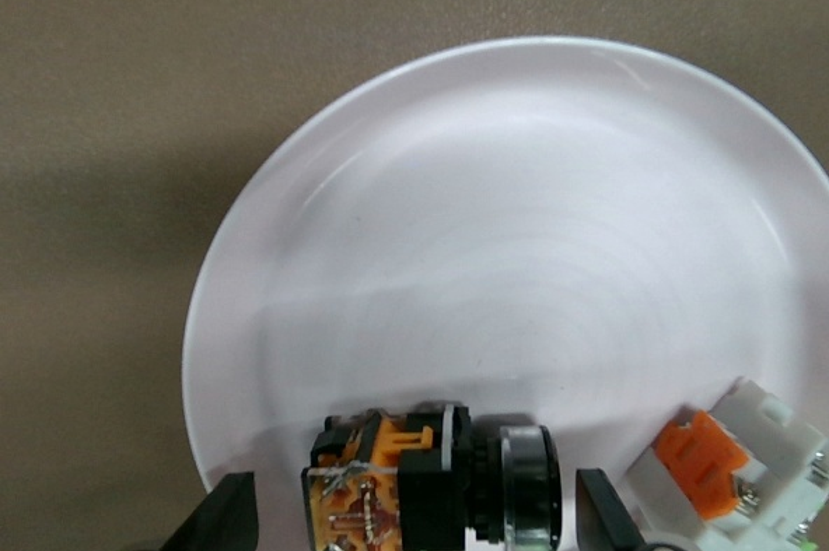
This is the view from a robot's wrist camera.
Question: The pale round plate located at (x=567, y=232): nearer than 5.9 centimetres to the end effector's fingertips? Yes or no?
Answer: no

